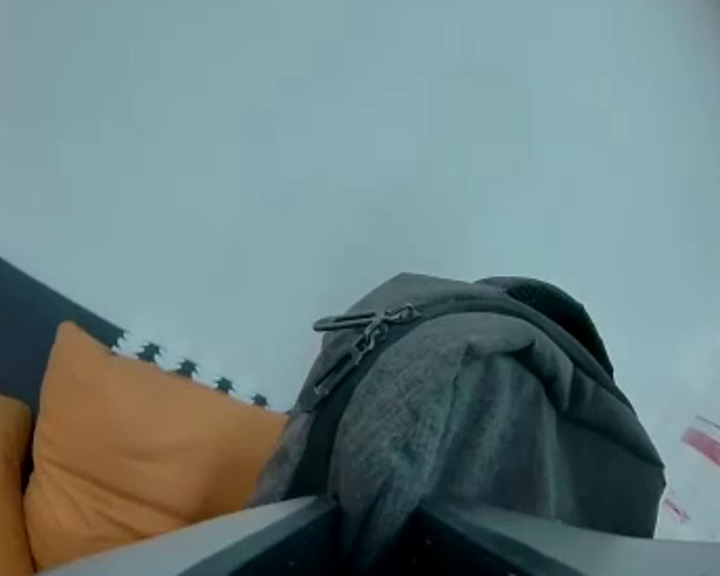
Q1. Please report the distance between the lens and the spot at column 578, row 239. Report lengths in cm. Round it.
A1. About 60 centimeters

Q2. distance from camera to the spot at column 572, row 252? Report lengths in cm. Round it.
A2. About 60 centimeters

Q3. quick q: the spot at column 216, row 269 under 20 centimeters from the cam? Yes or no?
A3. No

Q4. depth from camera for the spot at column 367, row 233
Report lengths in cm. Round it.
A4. About 52 centimeters

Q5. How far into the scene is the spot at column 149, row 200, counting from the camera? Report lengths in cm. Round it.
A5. About 46 centimeters

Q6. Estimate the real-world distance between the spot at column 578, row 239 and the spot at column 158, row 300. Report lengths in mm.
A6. About 821 millimeters

